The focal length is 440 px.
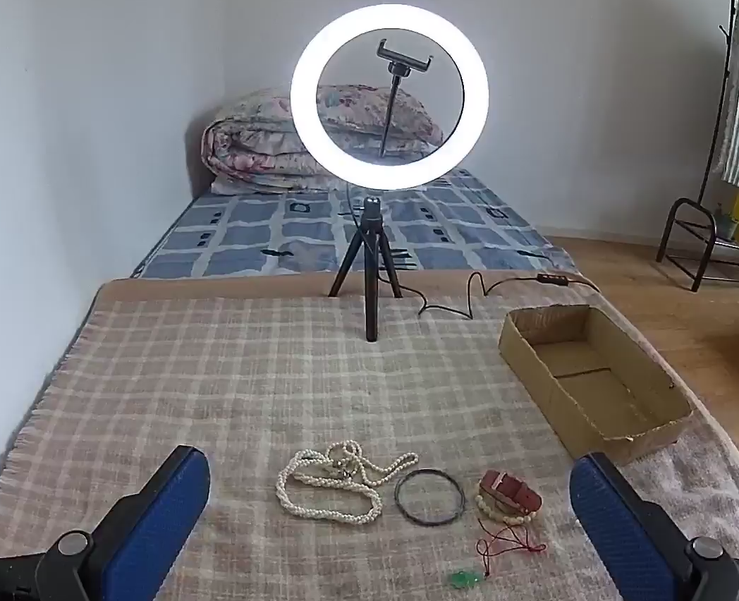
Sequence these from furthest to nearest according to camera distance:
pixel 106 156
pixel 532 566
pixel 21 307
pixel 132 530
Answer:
pixel 106 156 → pixel 21 307 → pixel 532 566 → pixel 132 530

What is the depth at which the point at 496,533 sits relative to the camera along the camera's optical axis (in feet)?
1.17

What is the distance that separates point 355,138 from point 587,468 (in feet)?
4.22

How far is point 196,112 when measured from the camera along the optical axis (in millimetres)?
1219

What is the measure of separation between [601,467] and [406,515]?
1.082 feet

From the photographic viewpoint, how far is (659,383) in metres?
0.48

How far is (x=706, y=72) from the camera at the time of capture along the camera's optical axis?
1561 mm

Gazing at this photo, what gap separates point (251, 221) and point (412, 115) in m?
0.57

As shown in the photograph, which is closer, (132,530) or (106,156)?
(132,530)

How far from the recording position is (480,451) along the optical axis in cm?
44.6

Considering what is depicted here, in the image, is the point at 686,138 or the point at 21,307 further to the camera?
the point at 686,138

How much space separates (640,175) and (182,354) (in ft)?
7.35

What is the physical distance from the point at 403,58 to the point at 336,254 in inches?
19.29

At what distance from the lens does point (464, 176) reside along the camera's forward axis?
64.44 inches

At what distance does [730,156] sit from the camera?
4.675 feet

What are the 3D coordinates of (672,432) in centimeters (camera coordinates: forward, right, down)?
(40.5, 35.6, 15.0)

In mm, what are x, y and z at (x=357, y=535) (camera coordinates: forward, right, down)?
(357, -12, 213)

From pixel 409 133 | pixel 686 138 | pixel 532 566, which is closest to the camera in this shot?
pixel 532 566

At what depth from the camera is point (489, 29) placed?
4.986 ft

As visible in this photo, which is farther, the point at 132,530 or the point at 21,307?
the point at 21,307

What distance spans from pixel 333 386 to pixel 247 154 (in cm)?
93.8

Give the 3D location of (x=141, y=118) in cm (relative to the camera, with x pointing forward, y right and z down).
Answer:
(80.8, -50.4, -40.7)

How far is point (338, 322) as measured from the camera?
66.3 centimetres
